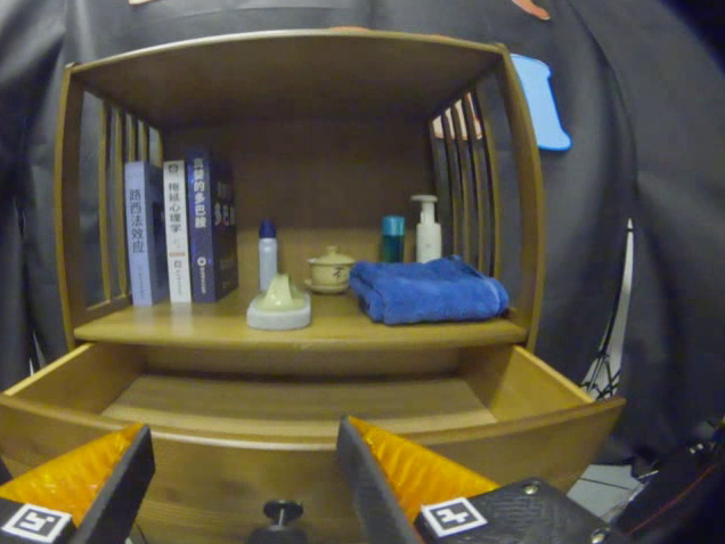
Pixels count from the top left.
By how much does the camera's distance to the white pump bottle at pixel (x=426, y=228) exceed its distance to the folded blue towel at pixel (x=429, y=291) in millimeters? approximately 221 mm
The drawer at pixel (x=298, y=408) closer than the small white bottle at pixel (x=267, y=254)? Yes or no? yes
Verify: pixel (x=73, y=64) has smaller depth from the camera than the wooden cabinet at pixel (x=298, y=203). Yes or no? yes
